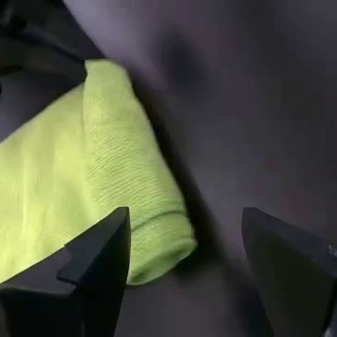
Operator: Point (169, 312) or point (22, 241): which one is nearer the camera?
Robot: point (169, 312)
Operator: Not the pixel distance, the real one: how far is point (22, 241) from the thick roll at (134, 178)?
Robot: 10.6 centimetres
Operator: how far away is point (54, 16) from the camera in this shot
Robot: 20.4 centimetres
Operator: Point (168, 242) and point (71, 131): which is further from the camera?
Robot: point (71, 131)
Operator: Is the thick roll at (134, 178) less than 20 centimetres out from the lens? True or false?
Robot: true
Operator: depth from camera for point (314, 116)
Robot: 14.3 centimetres
